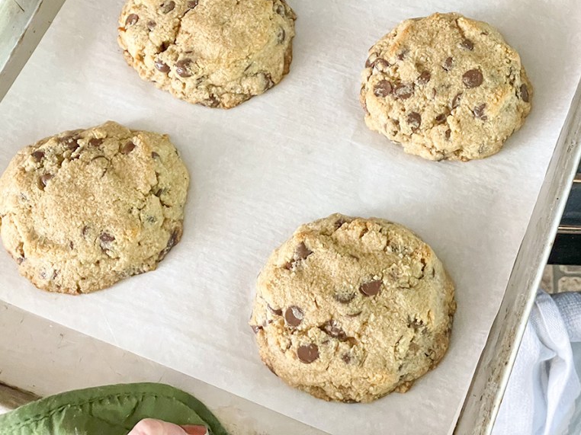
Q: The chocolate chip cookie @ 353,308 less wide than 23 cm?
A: yes
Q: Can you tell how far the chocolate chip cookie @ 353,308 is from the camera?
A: 51.5 cm
